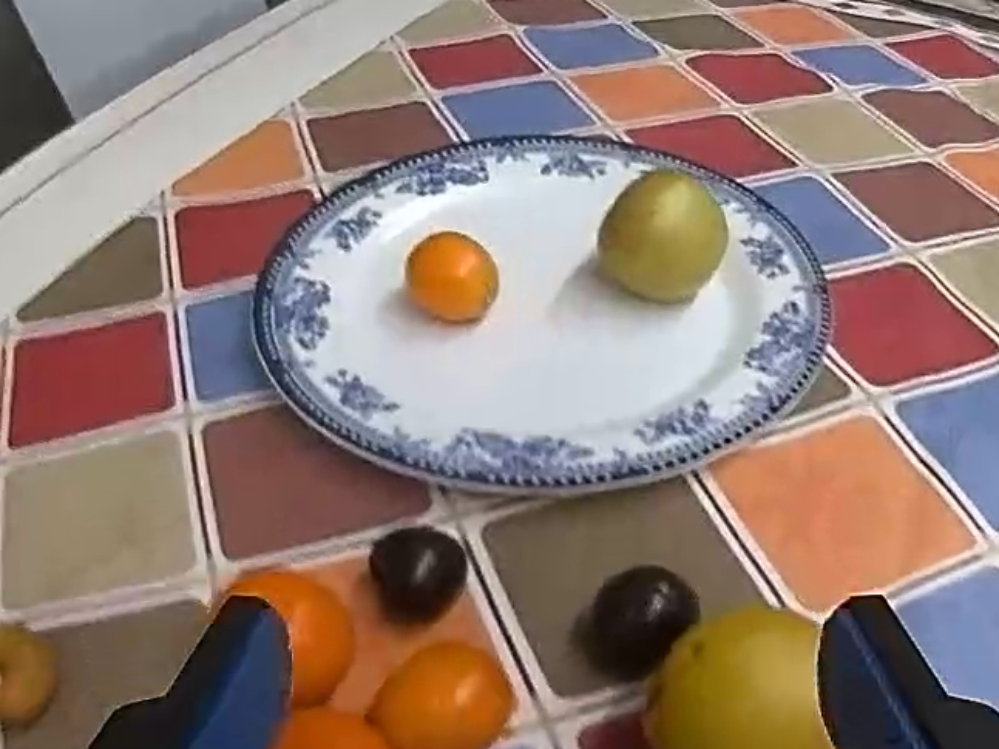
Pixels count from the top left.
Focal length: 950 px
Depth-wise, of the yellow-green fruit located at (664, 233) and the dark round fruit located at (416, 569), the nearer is the dark round fruit.
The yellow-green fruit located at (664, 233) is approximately 4 centimeters in width.
